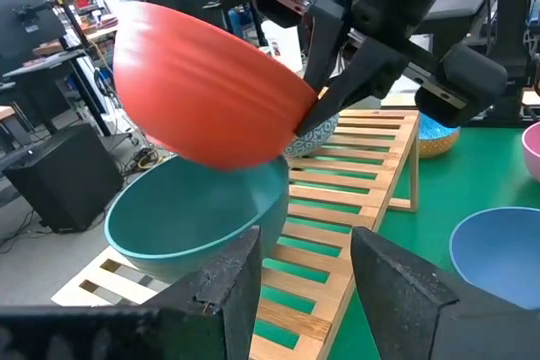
**Which direction and how far sideways to align the fingertips with the green bowl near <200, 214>?**
left 3.4 inches

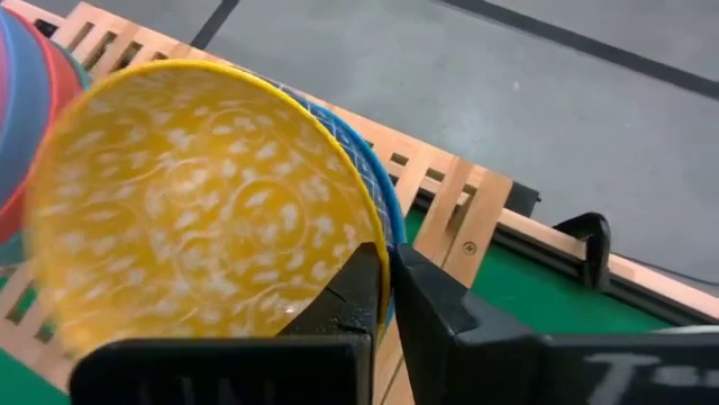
**Which direction and how far sideways to align the fingertips with the yellow bowl near <192, 214>?**
left 2.8 inches

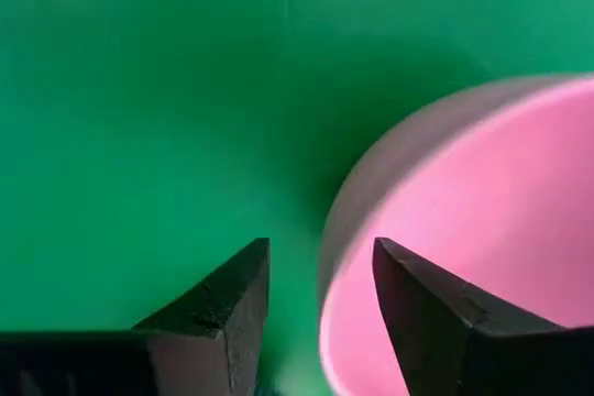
**Which direction and how far sideways to align the fingertips with the pink bowl near <518, 231>?**
right 3.6 inches

